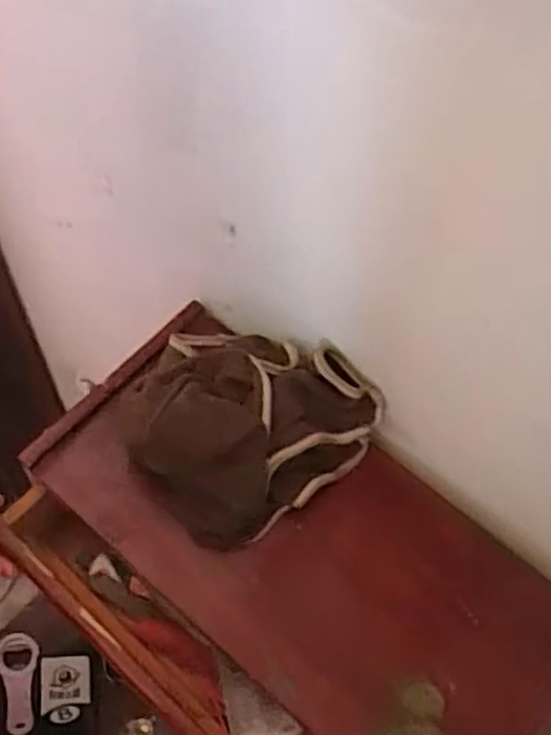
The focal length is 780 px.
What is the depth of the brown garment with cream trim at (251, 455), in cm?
58.1
